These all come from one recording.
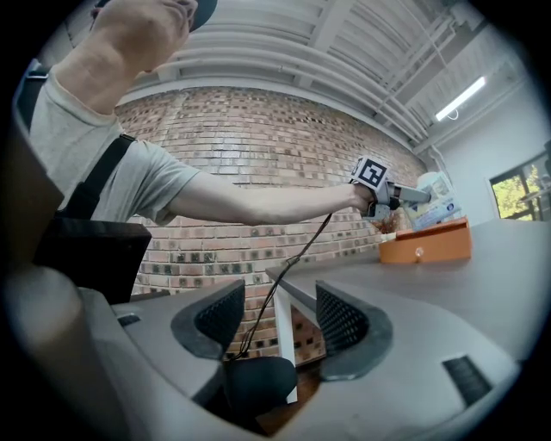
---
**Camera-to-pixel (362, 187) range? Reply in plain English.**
The depth is 0.263 m.

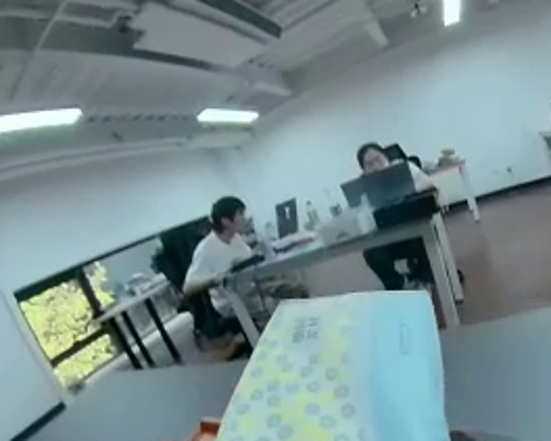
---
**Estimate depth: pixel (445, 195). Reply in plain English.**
The camera is 3.830 m from pixel (445, 195).

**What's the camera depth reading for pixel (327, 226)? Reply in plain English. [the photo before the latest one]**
0.706 m.

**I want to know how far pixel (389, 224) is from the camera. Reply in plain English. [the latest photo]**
Looks like 1.244 m.

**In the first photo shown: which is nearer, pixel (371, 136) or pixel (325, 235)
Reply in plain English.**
Pixel (325, 235) is nearer.

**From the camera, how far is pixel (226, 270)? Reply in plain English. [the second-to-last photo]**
Roughly 0.524 m.

